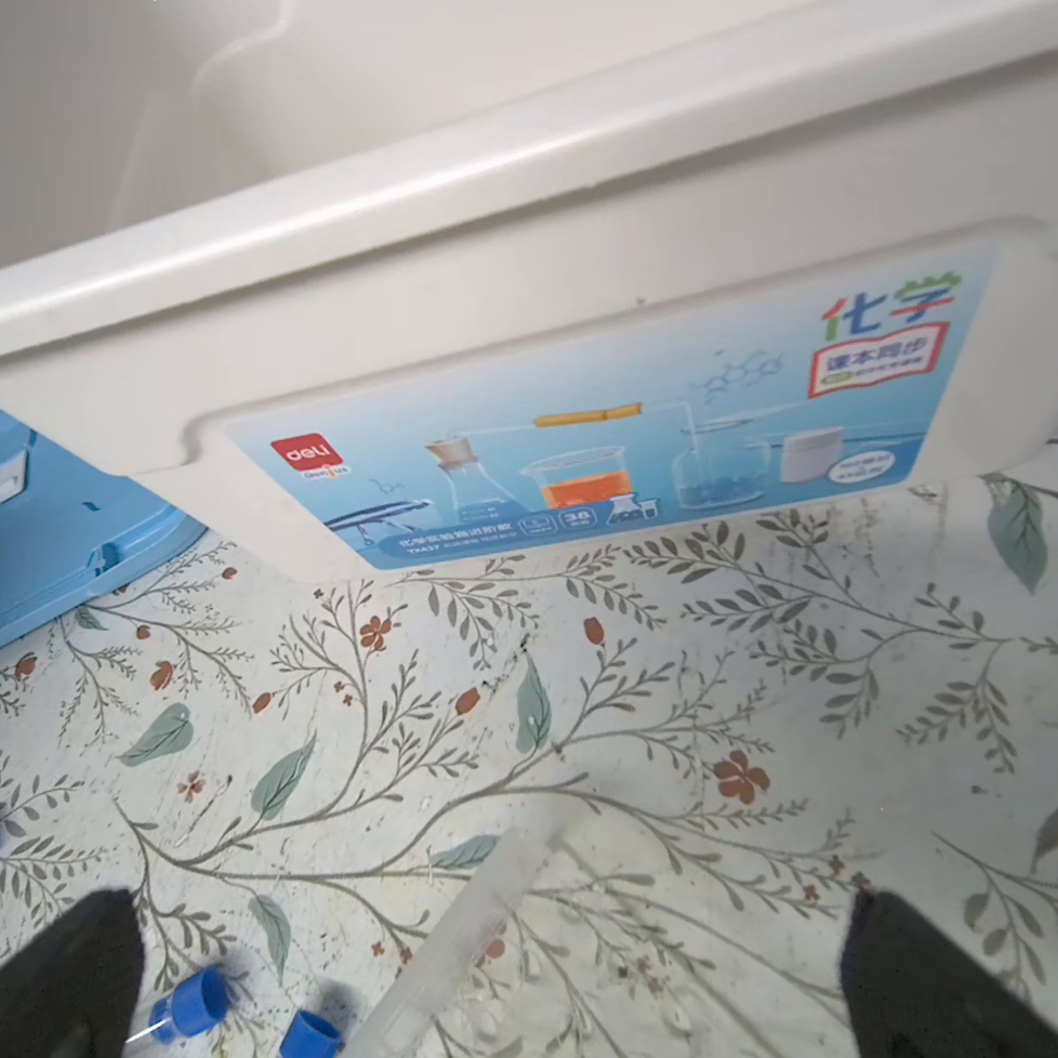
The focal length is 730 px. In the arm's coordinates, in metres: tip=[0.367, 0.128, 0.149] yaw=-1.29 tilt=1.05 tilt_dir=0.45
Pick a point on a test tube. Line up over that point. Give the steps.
Test tube: at (311, 1041)
Where the gripper would land: (623, 969)
Offset right in the picture ≈ -0.091 m
Offset up in the picture ≈ -0.014 m
Picture right, in the arm's axes = (cos(yaw), sin(yaw)) = (cos(-1.29), sin(-1.29)) = (0.277, -0.961)
Picture up, in the arm's axes = (-sin(yaw), cos(yaw)) = (0.961, 0.277)
Move = offset right * picture right + offset up * picture up = -0.091 * (0.277, -0.961) + (-0.014) * (0.961, 0.277) = (-0.039, 0.084) m
Goal = tip + move = (0.367, 0.128) + (-0.039, 0.084) = (0.328, 0.212) m
Distance to move = sqrt((-0.039)^2 + 0.084^2) = 0.093 m
Already lined up (within 0.02 m)? 0.093 >= 0.02, so no
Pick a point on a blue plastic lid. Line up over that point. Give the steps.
Blue plastic lid: at (188, 1009)
Where the gripper would land: (623, 969)
Offset right in the picture ≈ -0.133 m
Offset up in the picture ≈ -0.007 m
Picture right, in the arm's axes = (cos(yaw), sin(yaw)) = (cos(-1.29), sin(-1.29)) = (0.277, -0.961)
Picture up, in the arm's axes = (-sin(yaw), cos(yaw)) = (0.961, 0.277)
Move = offset right * picture right + offset up * picture up = -0.133 * (0.277, -0.961) + (-0.007) * (0.961, 0.277) = (-0.044, 0.126) m
Goal = tip + move = (0.367, 0.128) + (-0.044, 0.126) = (0.323, 0.254) m
Distance to move = sqrt((-0.044)^2 + 0.126^2) = 0.133 m
Already lined up (within 0.02 m)? 0.133 >= 0.02, so no
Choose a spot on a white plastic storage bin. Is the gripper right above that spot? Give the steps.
White plastic storage bin: at (867, 153)
Where the gripper would land: (623, 969)
Offset right in the picture ≈ 0.072 m
Offset up in the picture ≈ 0.104 m
Picture right, in the arm's axes = (cos(yaw), sin(yaw)) = (cos(-1.29), sin(-1.29)) = (0.277, -0.961)
Picture up, in the arm's axes = (-sin(yaw), cos(yaw)) = (0.961, 0.277)
Move = offset right * picture right + offset up * picture up = 0.072 * (0.277, -0.961) + 0.104 * (0.961, 0.277) = (0.120, -0.040) m
Goal = tip + move = (0.367, 0.128) + (0.120, -0.040) = (0.487, 0.088) m
Distance to move = sqrt(0.120^2 + (-0.040)^2) = 0.126 m
Lined up (within 0.02 m)? 0.126 >= 0.02, so no
